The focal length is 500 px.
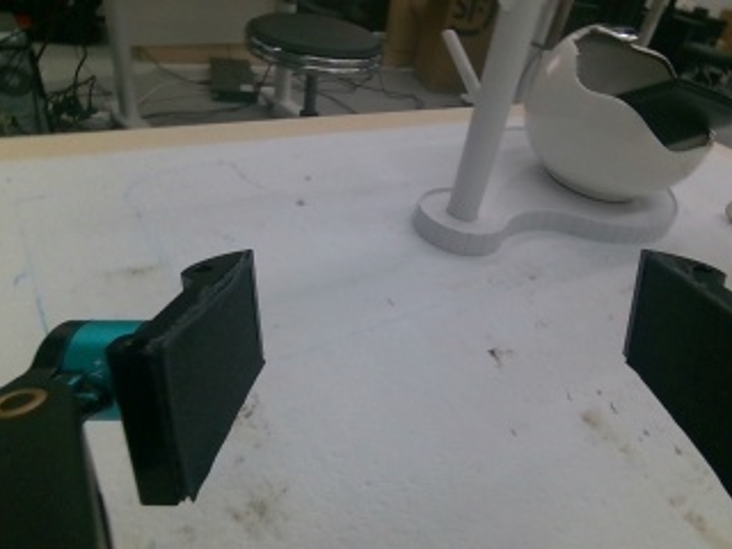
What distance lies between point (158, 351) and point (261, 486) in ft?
0.398

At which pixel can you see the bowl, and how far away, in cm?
[602,126], 31.1 cm

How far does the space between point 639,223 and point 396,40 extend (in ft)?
8.869

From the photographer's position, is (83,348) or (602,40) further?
(602,40)

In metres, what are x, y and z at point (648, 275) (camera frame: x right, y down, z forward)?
(0.056, 0.000, 0.095)

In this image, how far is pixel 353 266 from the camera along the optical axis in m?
0.276

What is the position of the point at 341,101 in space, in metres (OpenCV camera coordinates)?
(-0.108, -0.795, 2.297)

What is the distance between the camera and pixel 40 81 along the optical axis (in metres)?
1.416

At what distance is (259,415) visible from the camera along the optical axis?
0.638 ft

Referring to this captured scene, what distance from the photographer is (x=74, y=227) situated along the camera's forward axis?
27.0 cm

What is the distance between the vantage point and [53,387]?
0.221 feet

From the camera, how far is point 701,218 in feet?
1.309

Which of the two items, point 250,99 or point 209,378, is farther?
point 250,99

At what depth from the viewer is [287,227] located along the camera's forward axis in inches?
11.67

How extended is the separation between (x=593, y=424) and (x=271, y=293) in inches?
6.36

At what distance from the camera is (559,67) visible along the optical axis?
0.329 meters

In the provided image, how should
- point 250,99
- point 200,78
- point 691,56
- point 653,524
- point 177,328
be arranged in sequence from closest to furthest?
1. point 177,328
2. point 653,524
3. point 250,99
4. point 200,78
5. point 691,56

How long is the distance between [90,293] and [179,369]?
7.43 inches
